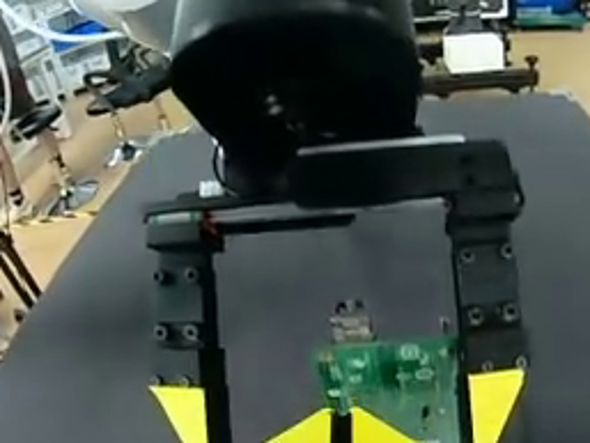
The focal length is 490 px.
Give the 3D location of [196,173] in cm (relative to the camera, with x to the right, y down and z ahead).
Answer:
(-13.8, -6.7, 66.4)

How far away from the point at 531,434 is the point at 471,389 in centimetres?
17.2

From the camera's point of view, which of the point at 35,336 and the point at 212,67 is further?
the point at 35,336

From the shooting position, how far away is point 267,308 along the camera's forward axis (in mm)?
420

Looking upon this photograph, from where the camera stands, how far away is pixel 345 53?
0.408 feet

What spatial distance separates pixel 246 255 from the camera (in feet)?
1.602

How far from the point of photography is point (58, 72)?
4.416m

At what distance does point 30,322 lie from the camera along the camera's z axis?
0.488 m

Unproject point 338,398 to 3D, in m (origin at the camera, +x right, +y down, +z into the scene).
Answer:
(0.017, 0.074, 0.192)

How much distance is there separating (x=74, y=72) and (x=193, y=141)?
4.497 m

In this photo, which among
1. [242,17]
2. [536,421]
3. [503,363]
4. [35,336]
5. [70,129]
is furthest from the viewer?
[70,129]

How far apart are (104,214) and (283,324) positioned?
14.35 inches

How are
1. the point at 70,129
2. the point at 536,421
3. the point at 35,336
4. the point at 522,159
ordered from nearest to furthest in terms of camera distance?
the point at 536,421
the point at 35,336
the point at 522,159
the point at 70,129

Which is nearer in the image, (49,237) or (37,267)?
(37,267)

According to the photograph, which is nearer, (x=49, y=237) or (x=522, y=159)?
(x=522, y=159)

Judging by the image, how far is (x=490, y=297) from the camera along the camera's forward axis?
0.483ft

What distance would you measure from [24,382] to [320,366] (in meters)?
0.374

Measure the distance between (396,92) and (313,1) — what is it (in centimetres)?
3.9

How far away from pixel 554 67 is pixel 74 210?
2.893 meters

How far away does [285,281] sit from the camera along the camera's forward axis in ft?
1.457

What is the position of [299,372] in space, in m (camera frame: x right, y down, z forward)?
(0.002, 0.114, 0.355)

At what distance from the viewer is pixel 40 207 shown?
8.770ft

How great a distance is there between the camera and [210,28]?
118mm
